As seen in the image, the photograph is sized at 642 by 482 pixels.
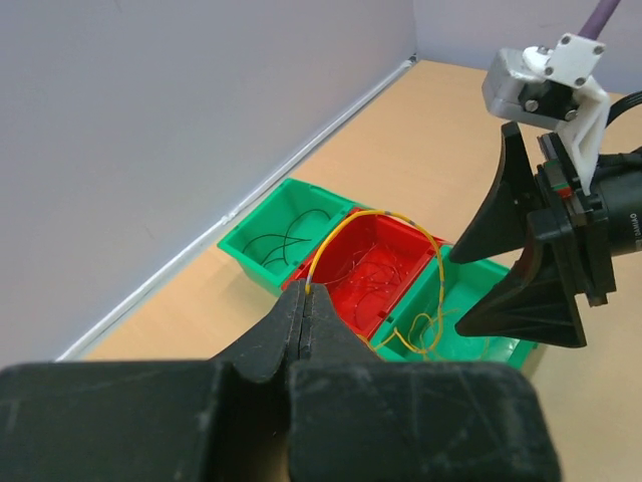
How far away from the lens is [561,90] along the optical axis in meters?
0.184

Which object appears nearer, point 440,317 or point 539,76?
point 539,76

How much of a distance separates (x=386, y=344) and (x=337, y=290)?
137mm

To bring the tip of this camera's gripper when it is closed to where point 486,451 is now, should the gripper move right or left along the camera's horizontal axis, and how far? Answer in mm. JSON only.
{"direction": "right", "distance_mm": 18}

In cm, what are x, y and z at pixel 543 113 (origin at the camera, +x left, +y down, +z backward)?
(-10.8, -6.6, -19.2)

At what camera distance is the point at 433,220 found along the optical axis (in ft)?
1.778

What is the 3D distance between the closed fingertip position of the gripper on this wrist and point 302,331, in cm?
5.5

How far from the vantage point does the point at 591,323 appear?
40.7cm

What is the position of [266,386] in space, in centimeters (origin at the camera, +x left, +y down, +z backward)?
(0.7, 1.6, -4.5)

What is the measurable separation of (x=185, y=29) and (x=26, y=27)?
16.7 cm

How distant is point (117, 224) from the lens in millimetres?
530

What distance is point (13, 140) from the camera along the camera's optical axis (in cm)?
40.4

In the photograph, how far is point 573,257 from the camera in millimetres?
194

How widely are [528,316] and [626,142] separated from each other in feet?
1.526

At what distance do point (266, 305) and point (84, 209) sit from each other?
25.8 centimetres

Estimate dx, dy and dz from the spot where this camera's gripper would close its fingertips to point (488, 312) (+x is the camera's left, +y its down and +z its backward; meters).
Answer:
(-0.111, 0.026, -0.101)

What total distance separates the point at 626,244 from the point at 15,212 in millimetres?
557

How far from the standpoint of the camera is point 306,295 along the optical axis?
0.411 feet

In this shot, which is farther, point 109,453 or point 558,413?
point 558,413

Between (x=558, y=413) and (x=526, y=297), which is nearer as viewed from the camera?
(x=526, y=297)

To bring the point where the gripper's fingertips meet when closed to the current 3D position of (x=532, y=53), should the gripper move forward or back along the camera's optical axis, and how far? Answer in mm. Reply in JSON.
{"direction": "forward", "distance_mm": 35}

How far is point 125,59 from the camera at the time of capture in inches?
17.67

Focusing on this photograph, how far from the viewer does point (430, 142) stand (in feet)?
2.119

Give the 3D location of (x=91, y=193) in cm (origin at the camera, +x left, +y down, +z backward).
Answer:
(29.0, -6.7, -48.6)

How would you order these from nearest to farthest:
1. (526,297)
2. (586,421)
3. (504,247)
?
(526,297), (504,247), (586,421)

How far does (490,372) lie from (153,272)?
25.00 inches

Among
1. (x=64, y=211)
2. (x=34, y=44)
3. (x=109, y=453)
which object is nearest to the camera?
(x=109, y=453)
